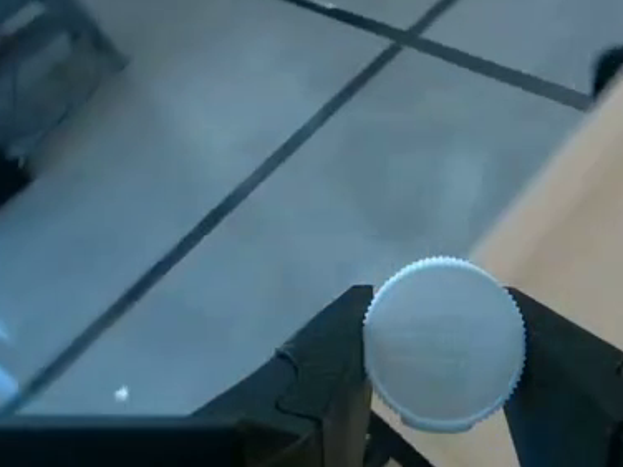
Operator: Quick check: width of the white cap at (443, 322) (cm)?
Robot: 2.6 cm
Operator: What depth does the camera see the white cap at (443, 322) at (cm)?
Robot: 8.6 cm
